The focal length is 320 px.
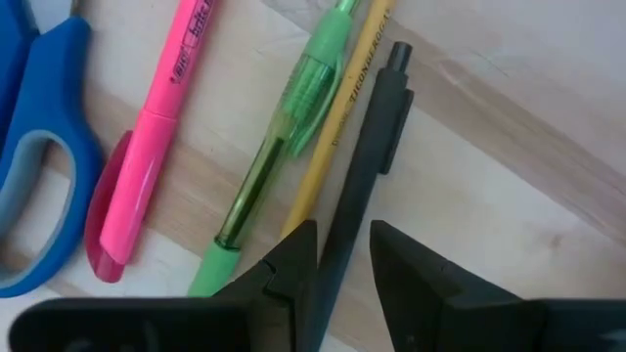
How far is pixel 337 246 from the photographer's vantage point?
11.6cm

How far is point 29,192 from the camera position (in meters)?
0.114

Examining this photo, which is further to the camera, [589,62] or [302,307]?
[589,62]

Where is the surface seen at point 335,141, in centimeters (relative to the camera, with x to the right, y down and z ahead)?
(0.7, -1.3, 11.0)

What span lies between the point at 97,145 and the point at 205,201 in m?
0.042

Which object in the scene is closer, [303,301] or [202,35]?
[303,301]

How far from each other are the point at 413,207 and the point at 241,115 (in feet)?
0.228

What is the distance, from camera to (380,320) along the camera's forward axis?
4.86 inches

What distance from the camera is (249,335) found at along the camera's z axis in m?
0.036

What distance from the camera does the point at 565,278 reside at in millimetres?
119

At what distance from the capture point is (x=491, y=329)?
4.5 centimetres

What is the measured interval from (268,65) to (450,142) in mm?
68

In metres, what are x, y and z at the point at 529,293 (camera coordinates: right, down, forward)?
(0.082, 0.044, 0.120)

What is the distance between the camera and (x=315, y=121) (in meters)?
0.109

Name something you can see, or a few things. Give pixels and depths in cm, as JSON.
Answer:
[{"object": "blue scissors", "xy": [40, 155], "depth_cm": 11.2}, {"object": "green pen", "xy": [284, 127], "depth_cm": 10.9}, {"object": "black pen", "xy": [354, 186], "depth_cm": 11.2}, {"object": "yellow pencil", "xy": [336, 116], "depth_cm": 10.8}, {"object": "pink highlighter", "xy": [147, 147], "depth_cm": 10.5}]

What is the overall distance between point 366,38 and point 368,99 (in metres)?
0.019

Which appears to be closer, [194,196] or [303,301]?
[303,301]

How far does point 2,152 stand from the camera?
108 millimetres
